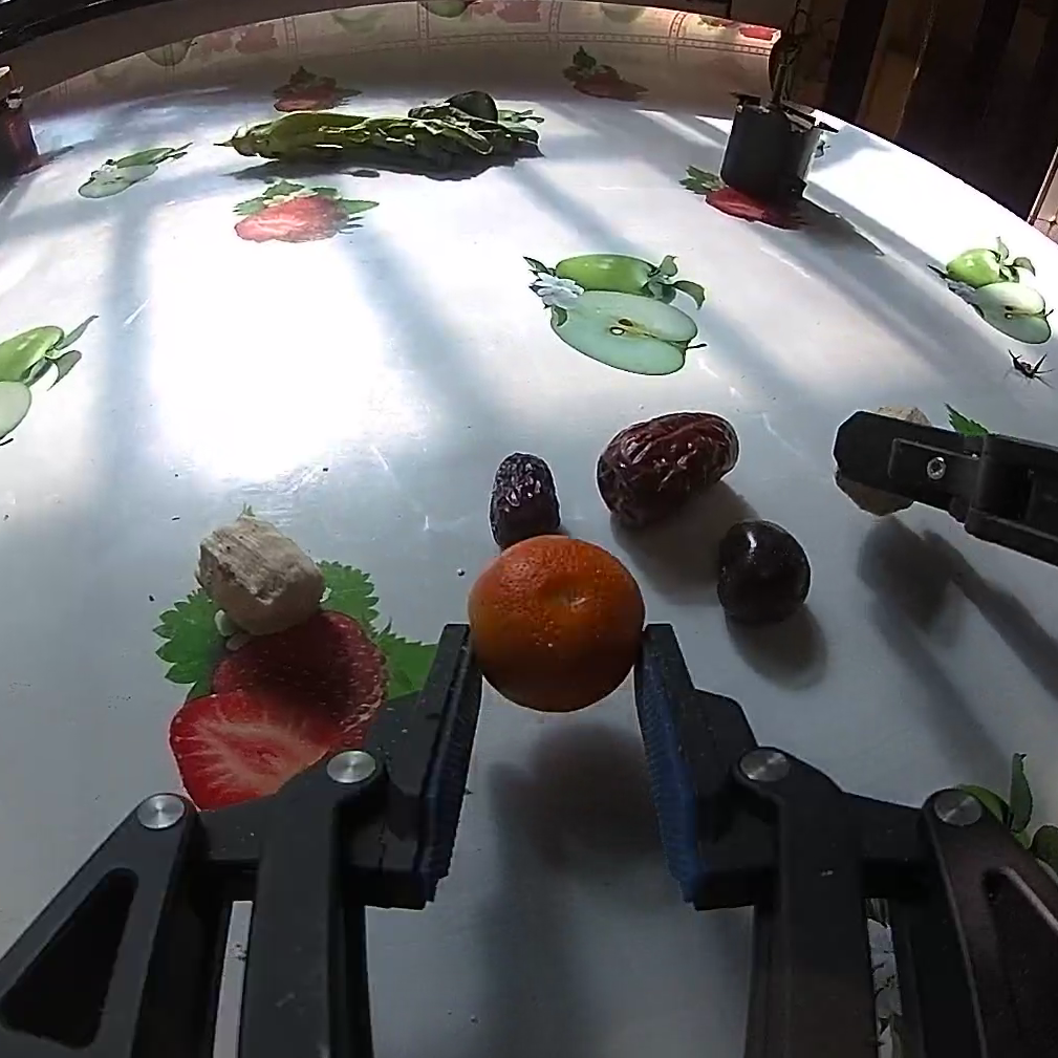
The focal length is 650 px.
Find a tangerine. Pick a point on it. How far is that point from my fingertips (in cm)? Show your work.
Where the fingertips would meet: pixel (556, 641), depth ≈ 13.1 cm
Tangerine: pixel (558, 607), depth ≈ 11.1 cm
Ahead = object depth - fingertip depth = 11.1 - 13.1 = -2.0 cm
Right of the fingertips ≈ 0.0 cm
Down from the fingertips ≈ -1.2 cm
Straight-line distance = sqrt(ahead^2 + right^2 + down^2) = sqrt((-2.0)^2 + 0.0^2 + (-1.2)^2) = 2.3 cm
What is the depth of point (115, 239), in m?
0.27
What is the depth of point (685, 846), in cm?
6.9
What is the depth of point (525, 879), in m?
0.11
